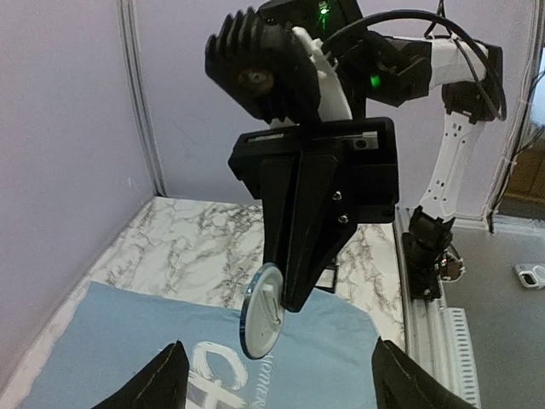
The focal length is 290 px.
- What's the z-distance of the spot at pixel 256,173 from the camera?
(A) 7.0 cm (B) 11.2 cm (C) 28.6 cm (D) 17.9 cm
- (D)
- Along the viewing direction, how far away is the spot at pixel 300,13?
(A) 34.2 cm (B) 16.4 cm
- (B)
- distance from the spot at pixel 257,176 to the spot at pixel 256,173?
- 0.3 cm
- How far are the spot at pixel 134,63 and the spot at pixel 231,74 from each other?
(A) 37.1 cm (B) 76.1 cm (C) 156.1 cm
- (B)
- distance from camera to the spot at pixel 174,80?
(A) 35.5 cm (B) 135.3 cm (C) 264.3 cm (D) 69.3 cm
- (D)
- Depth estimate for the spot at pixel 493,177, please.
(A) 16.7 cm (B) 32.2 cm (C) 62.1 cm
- (C)
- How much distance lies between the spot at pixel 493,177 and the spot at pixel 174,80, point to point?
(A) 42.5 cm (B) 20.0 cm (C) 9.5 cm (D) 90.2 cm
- (D)
